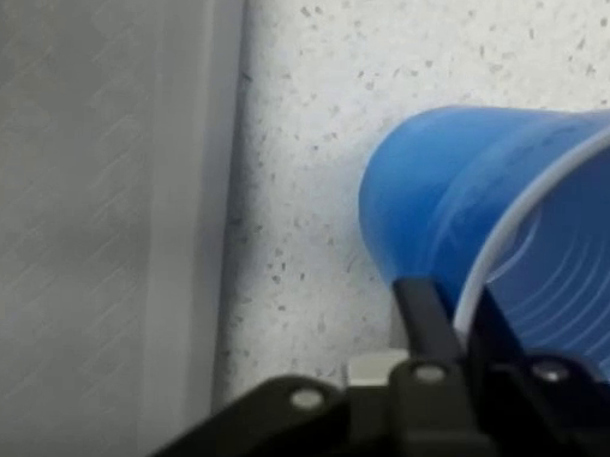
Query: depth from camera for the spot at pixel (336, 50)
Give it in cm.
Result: ~25.9 cm.
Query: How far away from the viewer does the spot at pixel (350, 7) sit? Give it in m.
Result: ~0.257 m.
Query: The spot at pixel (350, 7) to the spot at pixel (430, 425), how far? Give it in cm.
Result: ~17.2 cm.
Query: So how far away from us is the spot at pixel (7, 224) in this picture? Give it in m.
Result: ~0.248 m.
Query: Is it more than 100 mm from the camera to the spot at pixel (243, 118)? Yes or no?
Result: Yes.
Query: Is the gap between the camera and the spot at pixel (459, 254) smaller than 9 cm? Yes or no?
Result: No.
